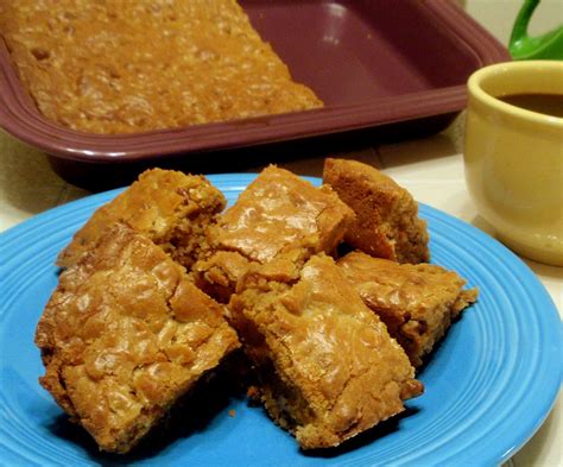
What does the stack of blondie bars located at (250, 295) measure lengthwise?
A) 18.0 cm B) 36.4 cm
A
what depth is the stack of blondie bars located at (250, 295) at
A) 45.5 cm B) 31.6 cm
A
